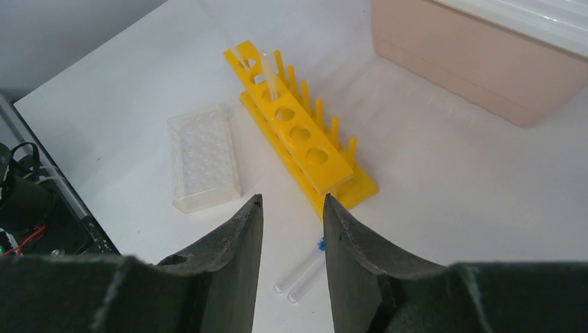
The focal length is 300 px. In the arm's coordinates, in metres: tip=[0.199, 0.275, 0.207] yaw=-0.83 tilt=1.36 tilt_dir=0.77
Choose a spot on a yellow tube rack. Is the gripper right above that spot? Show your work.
Yellow tube rack: at (323, 168)
Spot straight below the gripper: (317, 265)
Gap right in the picture ≈ 0.014 m
Gap up in the picture ≈ 0.076 m
Picture right, in the arm's axes = (cos(yaw), sin(yaw)) = (cos(-0.83), sin(-0.83)) = (0.675, -0.738)
Picture up, in the arm's axes = (-sin(yaw), cos(yaw)) = (0.738, 0.675)
Move = gap right · picture right + gap up · picture up = 0.014 · (0.675, -0.738) + 0.076 · (0.738, 0.675) = (0.066, 0.041) m
Target = tip + move = (0.199, 0.275) + (0.066, 0.041) = (0.265, 0.316) m
Distance to move = √(0.066² + 0.041²) = 0.078 m
Lined up (within 0.02 m)? 0.078 ≥ 0.02, so no
